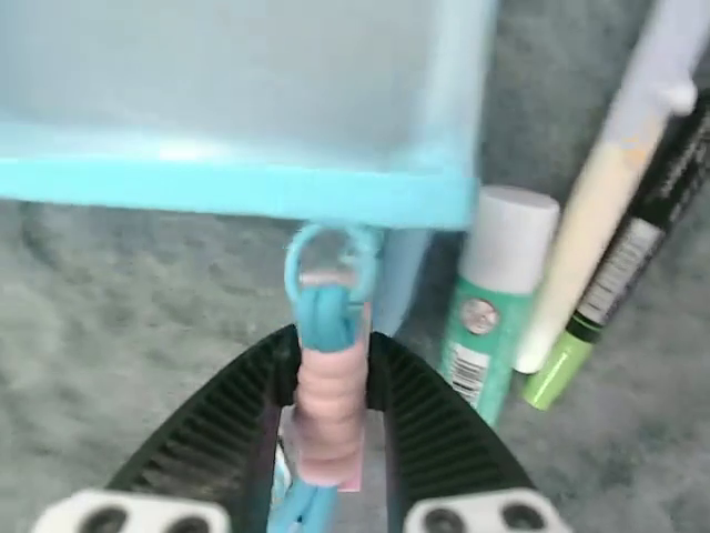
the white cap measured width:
21 millimetres
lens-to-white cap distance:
139 millimetres
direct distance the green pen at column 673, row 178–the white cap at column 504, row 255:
50 millimetres
